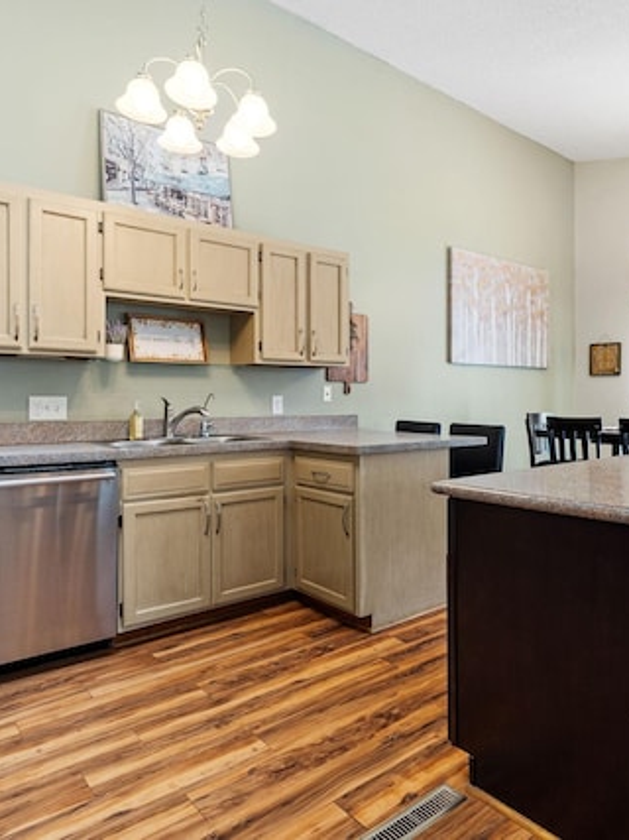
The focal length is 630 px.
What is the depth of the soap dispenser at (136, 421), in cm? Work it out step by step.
Edges: (136, 401), (136, 440)
Real span ≈ 20.1 cm
Apparent span = 440 - 401 = 39 px
Depth = focal length × real span / apparent span = 630 × 20.1 / 39 = 324.7 cm
